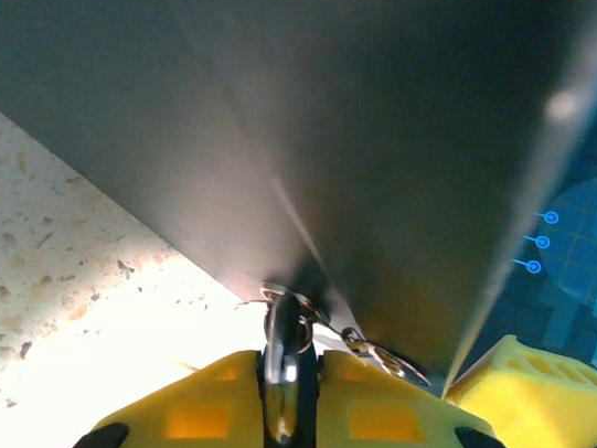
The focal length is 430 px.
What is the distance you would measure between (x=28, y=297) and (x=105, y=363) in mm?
33

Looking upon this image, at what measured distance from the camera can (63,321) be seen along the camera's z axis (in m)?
0.090

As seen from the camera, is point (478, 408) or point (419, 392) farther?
point (478, 408)

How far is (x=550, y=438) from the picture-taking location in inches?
5.28

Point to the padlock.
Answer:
(287,349)

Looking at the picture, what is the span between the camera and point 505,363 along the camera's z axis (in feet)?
0.409

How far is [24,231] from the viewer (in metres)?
0.076

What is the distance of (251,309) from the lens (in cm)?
16.6

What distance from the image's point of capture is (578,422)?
134 millimetres

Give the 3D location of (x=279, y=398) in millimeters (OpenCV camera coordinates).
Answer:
(-3, 27, 68)

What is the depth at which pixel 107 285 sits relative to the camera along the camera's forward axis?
98mm

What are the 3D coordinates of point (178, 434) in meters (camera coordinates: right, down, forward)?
(-0.017, 0.030, 0.061)

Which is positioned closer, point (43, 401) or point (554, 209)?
point (43, 401)

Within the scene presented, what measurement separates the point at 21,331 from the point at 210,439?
4.9 cm

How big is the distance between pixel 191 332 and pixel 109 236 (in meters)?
0.053

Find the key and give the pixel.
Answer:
[376, 353]

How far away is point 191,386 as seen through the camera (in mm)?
72

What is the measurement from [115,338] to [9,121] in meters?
0.060

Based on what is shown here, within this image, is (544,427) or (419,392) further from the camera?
(544,427)
